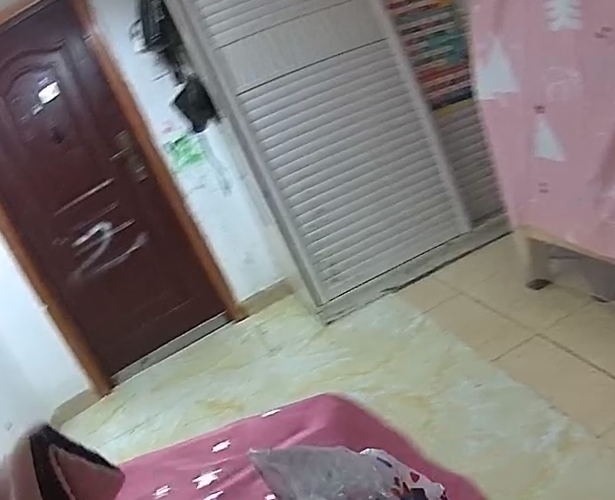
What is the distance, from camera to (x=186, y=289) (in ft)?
9.217

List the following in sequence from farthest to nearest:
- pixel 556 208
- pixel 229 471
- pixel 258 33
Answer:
pixel 258 33, pixel 556 208, pixel 229 471

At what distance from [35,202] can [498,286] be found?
221.2 cm

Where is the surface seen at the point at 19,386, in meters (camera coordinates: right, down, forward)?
(-1.480, 0.613, 2.431)

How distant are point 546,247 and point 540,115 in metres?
0.564

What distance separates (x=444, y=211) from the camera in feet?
7.870

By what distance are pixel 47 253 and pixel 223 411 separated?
1317mm

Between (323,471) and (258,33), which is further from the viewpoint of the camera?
(258,33)

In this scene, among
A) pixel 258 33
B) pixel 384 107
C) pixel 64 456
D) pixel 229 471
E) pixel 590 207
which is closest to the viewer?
pixel 64 456

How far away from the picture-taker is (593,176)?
4.506 ft

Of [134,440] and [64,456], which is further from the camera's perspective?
[134,440]

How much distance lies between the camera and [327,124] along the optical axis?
2.193 metres

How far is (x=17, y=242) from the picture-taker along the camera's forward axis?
8.181 ft

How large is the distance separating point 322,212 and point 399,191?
35.4 centimetres

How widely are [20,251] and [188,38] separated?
135.9cm

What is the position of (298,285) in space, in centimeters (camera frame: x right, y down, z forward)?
(-4.0, 15.9, 245.3)

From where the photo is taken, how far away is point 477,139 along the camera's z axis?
2404 millimetres

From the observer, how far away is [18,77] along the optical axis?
7.873 ft

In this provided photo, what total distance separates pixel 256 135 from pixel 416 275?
933 mm

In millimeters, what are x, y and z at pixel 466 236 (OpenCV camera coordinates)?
(720, -77, 2429)

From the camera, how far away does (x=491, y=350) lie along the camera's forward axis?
1.653 metres

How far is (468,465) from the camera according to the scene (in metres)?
1.238
